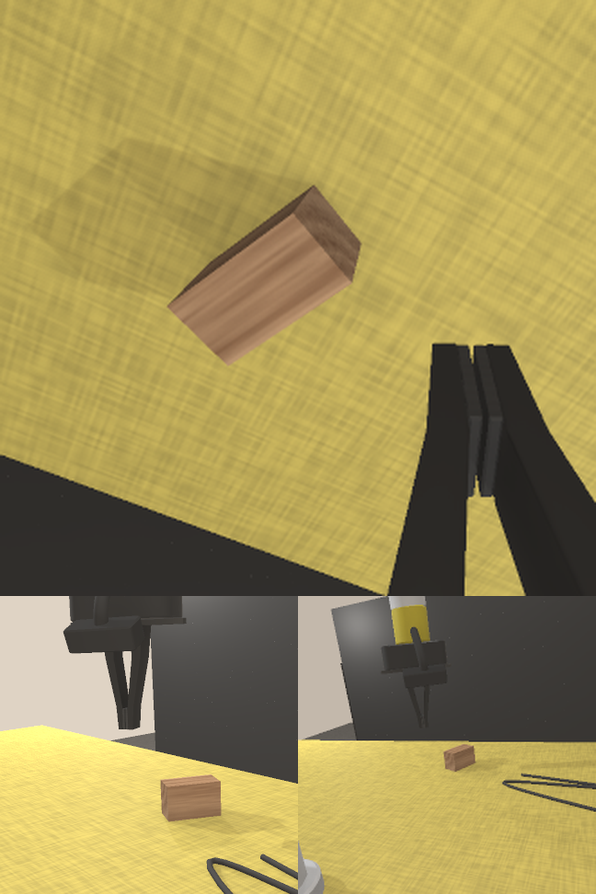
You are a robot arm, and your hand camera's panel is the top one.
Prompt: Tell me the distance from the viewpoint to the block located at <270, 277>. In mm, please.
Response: 165 mm

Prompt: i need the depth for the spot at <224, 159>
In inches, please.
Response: 7.4 in

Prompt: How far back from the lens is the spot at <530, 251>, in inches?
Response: 7.0 in

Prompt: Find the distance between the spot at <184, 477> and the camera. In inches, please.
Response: 10.8 in

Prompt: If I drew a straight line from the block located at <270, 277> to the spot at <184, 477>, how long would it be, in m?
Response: 0.155 m

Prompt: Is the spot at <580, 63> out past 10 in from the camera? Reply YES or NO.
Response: NO

